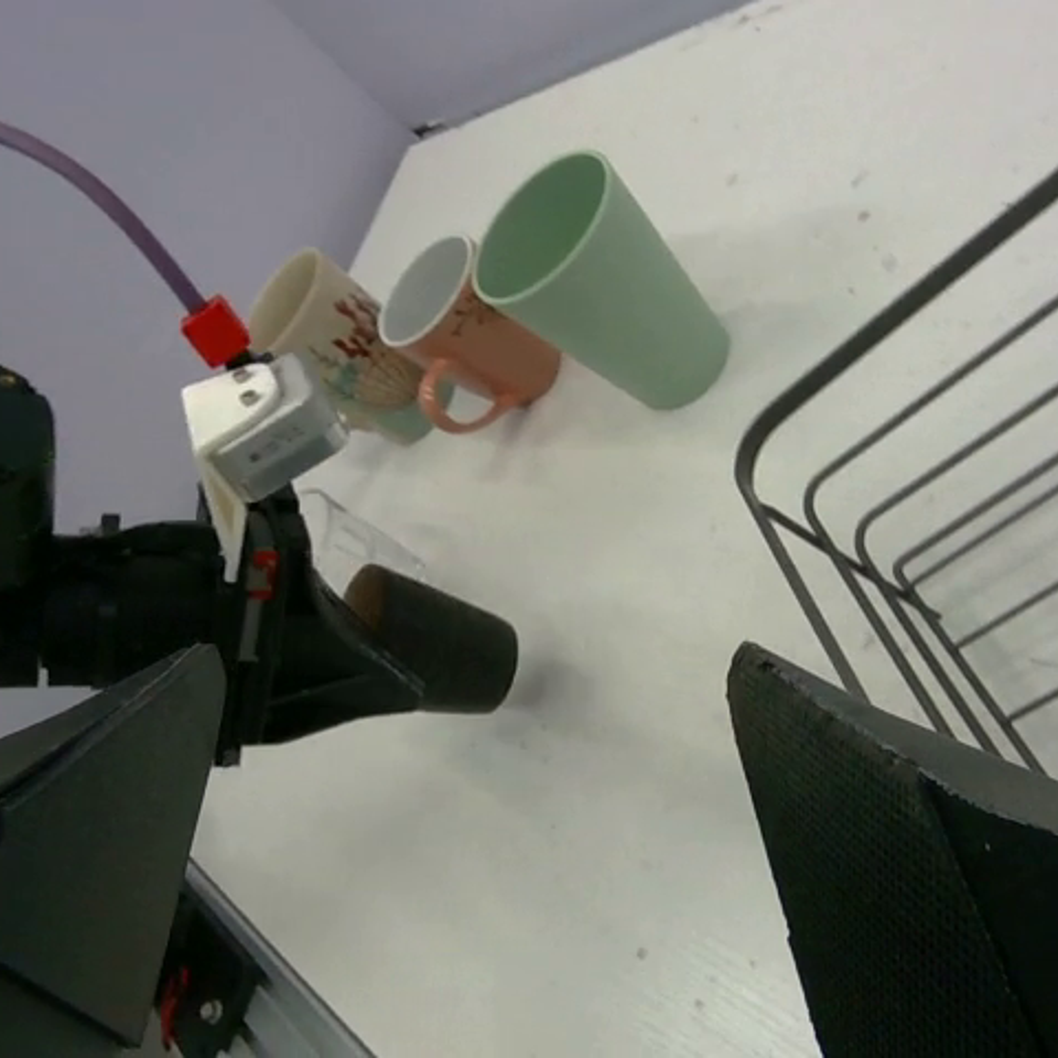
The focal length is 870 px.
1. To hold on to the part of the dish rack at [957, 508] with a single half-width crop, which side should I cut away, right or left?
left
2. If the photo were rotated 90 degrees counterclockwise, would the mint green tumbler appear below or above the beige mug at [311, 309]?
above
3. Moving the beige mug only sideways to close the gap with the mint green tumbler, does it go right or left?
right
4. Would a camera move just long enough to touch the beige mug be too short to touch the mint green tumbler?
no
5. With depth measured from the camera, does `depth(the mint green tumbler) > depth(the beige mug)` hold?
no
